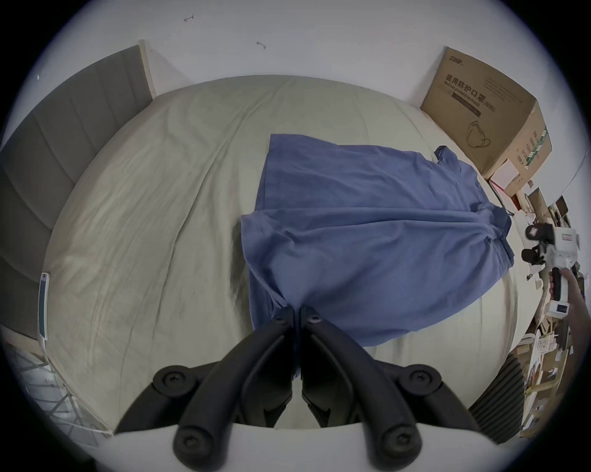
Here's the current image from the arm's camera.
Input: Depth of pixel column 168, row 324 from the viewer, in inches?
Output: 5 in from the camera.
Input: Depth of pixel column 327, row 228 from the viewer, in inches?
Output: 7 in from the camera.
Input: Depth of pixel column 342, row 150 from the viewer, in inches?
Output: 11 in from the camera.
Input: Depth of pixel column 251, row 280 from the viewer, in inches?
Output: 6 in from the camera.
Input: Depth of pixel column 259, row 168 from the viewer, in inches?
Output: 9 in from the camera.
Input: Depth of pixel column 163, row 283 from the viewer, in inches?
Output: 6 in from the camera.
